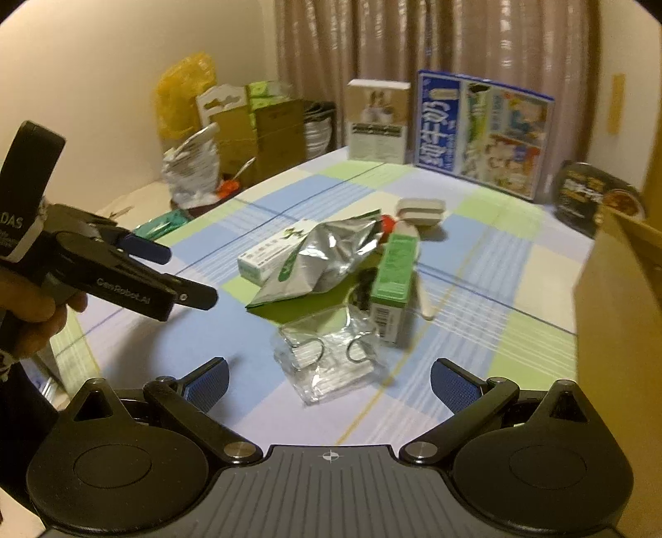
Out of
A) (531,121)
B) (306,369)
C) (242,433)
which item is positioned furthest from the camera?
(531,121)

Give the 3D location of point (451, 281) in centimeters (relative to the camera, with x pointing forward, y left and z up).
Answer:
(34.6, -14.2, 0.5)

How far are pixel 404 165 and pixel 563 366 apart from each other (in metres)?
0.548

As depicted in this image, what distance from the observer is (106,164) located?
1.210 metres

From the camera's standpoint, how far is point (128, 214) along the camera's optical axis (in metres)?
1.185

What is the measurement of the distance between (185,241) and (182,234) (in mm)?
28

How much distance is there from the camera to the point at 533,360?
0.822 feet

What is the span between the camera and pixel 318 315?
0.904ft

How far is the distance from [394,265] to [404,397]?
11.8 centimetres

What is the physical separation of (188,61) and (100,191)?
817mm

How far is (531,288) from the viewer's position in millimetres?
330

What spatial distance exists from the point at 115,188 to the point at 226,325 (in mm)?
1558

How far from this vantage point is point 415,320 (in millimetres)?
301

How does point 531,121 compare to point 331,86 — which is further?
point 331,86

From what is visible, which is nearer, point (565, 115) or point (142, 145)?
point (565, 115)

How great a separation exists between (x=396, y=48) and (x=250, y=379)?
163.5cm

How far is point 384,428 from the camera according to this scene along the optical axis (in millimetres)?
214

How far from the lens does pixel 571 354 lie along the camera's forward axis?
0.819 feet

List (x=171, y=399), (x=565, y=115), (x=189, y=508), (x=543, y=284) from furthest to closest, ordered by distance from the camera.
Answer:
(x=565, y=115) → (x=543, y=284) → (x=171, y=399) → (x=189, y=508)

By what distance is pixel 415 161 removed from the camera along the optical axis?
0.634 m

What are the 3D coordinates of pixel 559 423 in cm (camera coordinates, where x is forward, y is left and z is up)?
(5.5, -5.6, -3.4)

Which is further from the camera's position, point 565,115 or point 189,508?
point 565,115

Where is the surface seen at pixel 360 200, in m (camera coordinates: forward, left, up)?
(0.512, -0.050, 0.146)
